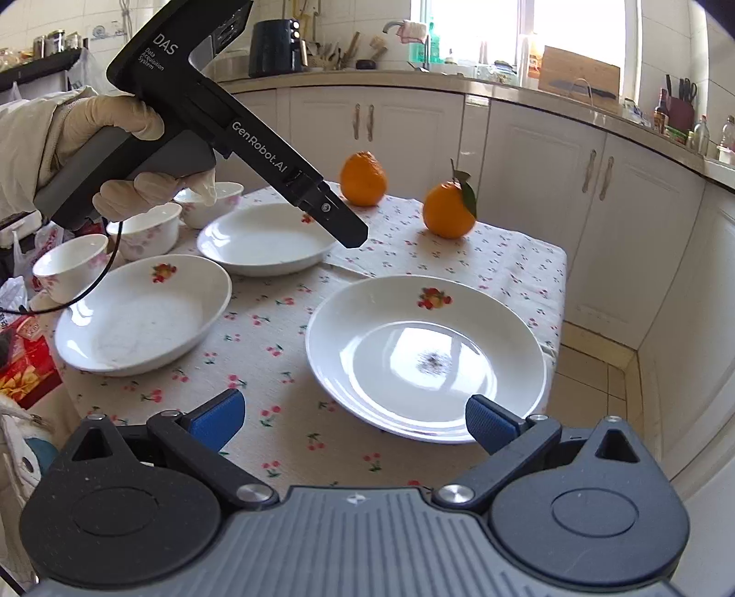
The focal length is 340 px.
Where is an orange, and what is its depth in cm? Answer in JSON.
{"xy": [363, 181], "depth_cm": 52.8}
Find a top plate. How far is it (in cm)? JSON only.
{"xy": [271, 239], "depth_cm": 44.5}
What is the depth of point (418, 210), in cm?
56.7
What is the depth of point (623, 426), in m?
0.07
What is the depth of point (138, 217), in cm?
41.3
